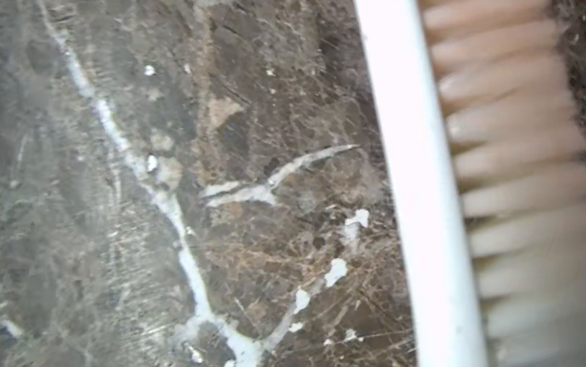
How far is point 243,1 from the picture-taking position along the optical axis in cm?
24.4

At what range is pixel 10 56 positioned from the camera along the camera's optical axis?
25.5 cm

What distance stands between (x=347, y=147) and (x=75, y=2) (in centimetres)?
13.6

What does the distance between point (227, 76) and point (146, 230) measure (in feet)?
0.238

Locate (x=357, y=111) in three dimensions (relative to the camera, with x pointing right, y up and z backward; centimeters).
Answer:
(3.2, 3.2, -23.4)

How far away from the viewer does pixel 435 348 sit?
6.1cm

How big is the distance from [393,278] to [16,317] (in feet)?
0.518

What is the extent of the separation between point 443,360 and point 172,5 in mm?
224

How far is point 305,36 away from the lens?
9.42 inches

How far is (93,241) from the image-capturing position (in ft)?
0.807

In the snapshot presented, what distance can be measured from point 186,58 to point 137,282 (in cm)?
9.5

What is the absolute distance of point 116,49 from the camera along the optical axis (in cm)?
25.0

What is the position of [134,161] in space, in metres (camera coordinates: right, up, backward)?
(-0.065, 0.010, -0.246)

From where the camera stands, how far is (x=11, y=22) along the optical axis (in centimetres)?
25.6

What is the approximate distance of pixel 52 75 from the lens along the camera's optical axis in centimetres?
25.2

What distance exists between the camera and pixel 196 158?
9.55 inches

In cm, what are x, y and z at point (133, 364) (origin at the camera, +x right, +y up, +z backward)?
(-6.2, -7.1, -24.1)

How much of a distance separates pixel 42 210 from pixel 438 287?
0.223 m
